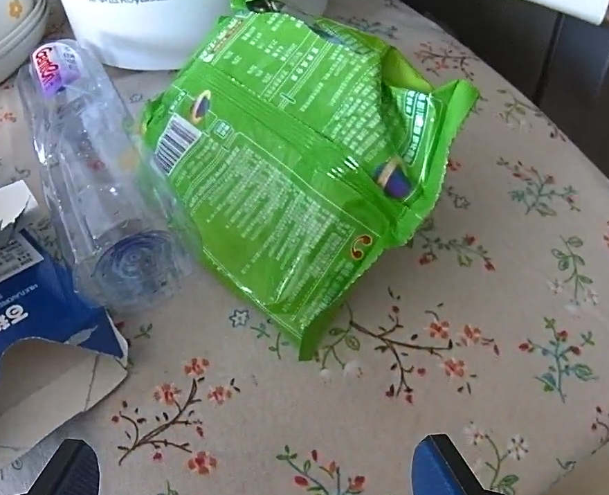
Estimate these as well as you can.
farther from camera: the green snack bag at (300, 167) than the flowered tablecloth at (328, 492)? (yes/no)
yes
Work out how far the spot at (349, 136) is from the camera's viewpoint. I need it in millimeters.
210 millimeters
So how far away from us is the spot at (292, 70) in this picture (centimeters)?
23.2 centimeters
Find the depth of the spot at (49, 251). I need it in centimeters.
23.3 centimeters
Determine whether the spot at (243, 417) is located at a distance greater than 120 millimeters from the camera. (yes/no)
yes
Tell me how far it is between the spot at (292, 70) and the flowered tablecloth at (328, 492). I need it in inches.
7.4 inches
